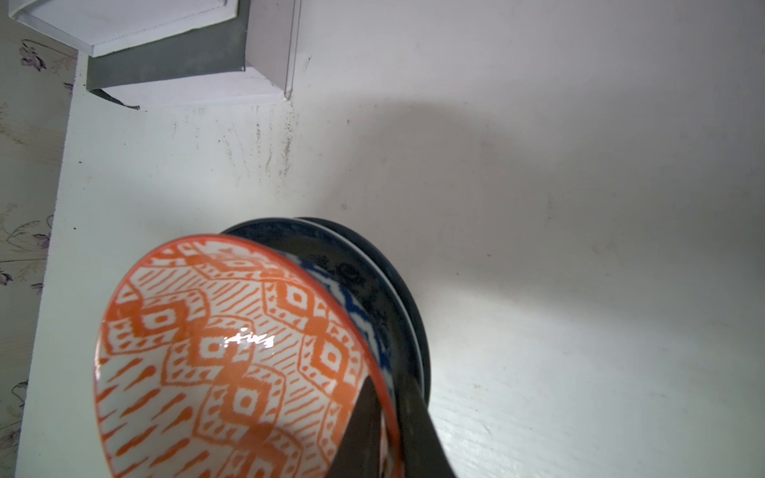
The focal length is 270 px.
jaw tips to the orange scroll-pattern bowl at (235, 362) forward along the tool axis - 3.1cm
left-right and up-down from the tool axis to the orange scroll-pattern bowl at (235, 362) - left by 7.6cm; down by 2.4cm
